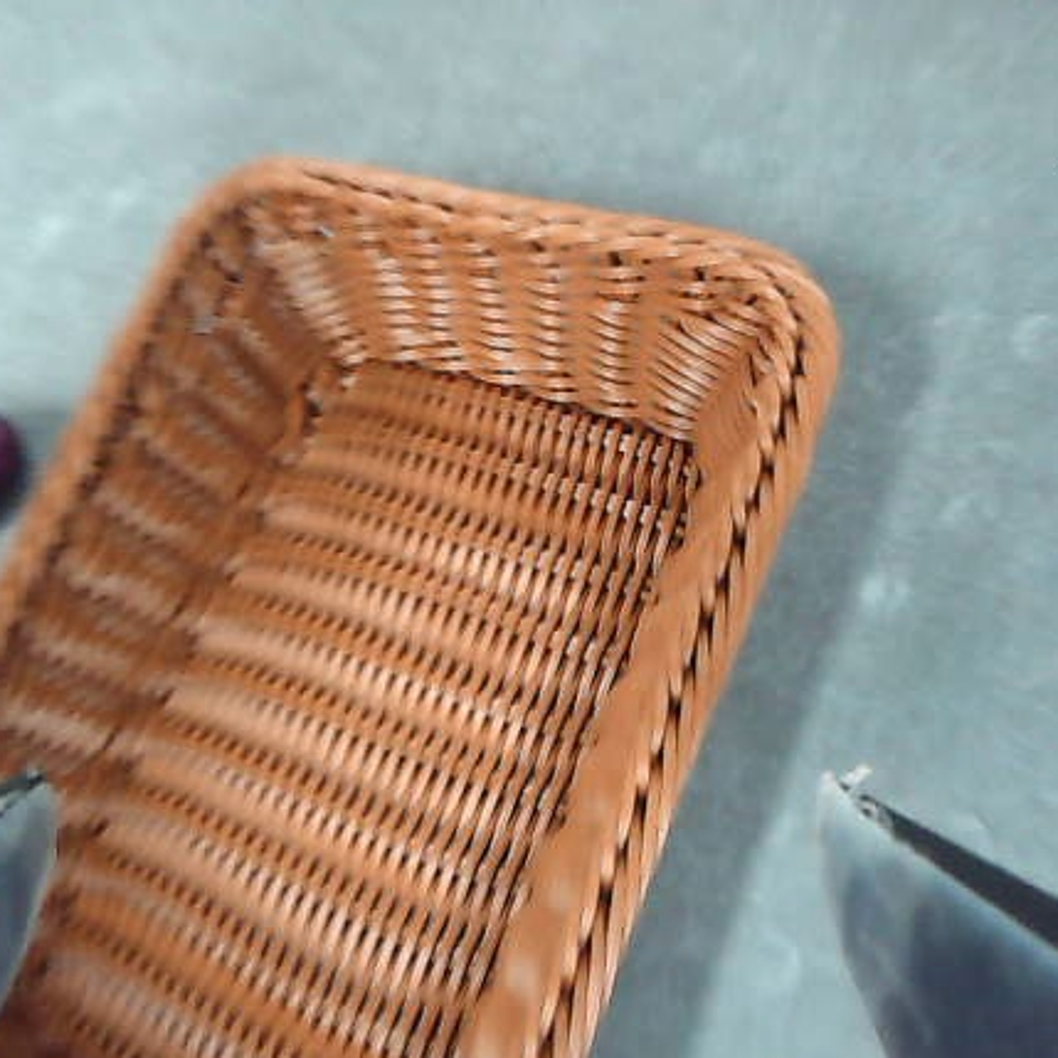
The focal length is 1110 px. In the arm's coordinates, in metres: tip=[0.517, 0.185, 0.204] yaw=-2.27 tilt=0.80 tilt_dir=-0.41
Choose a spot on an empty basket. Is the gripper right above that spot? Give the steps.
Empty basket: at (639, 324)
Where the gripper would land: (601, 904)
Gap right in the image ~ 0.014 m
Gap up in the image ~ 0.149 m
Image right, in the arm's axes = (cos(yaw), sin(yaw)) = (cos(-2.27), sin(-2.27)) = (-0.644, -0.765)
Image up, in the arm's axes = (-sin(yaw), cos(yaw)) = (0.765, -0.644)
Move = gap right * image right + gap up * image up = 0.014 * (-0.644, -0.765) + 0.149 * (0.765, -0.644) = (0.105, -0.107) m
New position = tip + move = (0.517, 0.185) + (0.105, -0.107) = (0.622, 0.078) m
Distance to move = sqrt(0.105**2 + (-0.107)**2) = 0.150 m
Lined up (within 0.02 m)? 0.150 >= 0.02, so no
